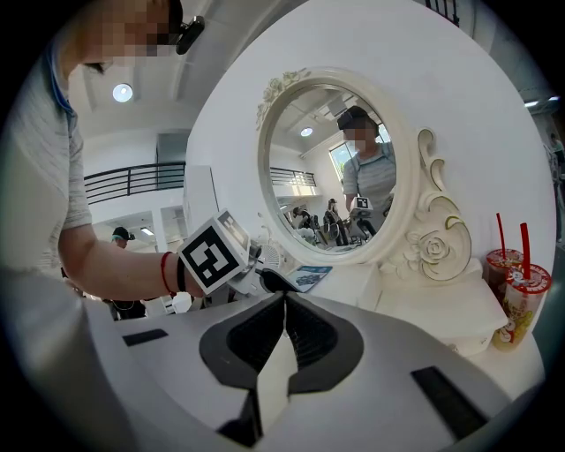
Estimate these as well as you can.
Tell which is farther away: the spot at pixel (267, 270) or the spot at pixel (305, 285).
the spot at pixel (305, 285)
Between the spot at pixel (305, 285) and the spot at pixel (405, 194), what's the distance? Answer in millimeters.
approx. 300mm
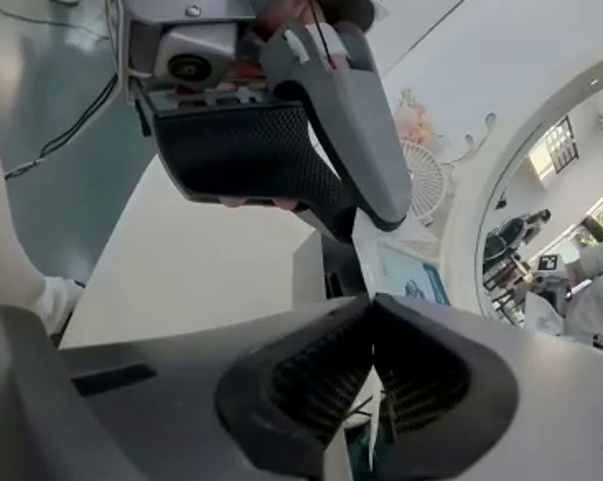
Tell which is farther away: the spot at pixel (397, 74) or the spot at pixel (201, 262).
the spot at pixel (397, 74)
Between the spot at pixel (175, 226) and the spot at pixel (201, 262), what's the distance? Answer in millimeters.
approx. 60mm
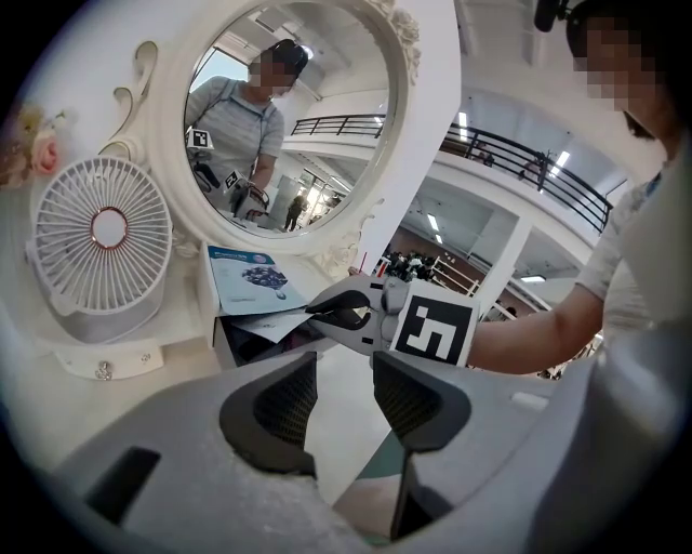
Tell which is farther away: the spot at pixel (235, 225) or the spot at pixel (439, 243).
the spot at pixel (439, 243)
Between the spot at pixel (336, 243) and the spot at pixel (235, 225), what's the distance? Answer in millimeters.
approx. 280mm
